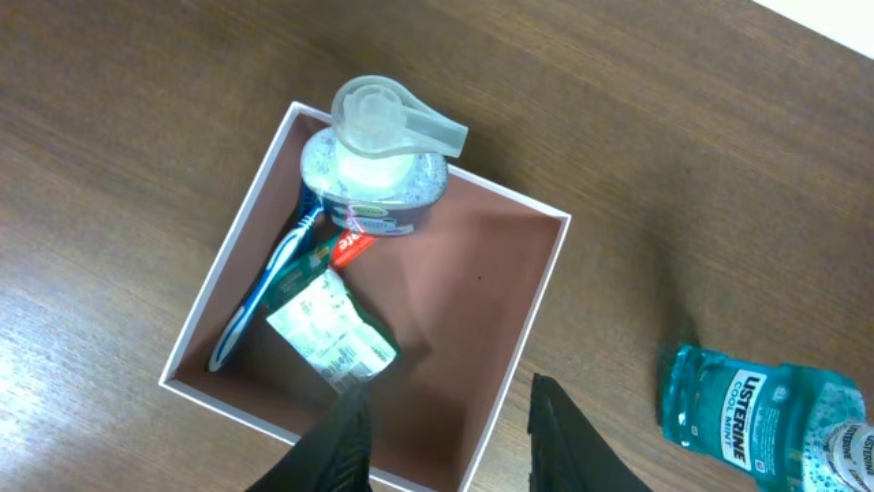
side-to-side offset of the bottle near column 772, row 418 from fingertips It comes to 18.9 cm to the right.
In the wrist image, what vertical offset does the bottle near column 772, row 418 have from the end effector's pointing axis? Offset is 11.9 cm down.
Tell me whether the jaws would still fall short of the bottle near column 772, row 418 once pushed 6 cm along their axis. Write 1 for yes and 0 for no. 1
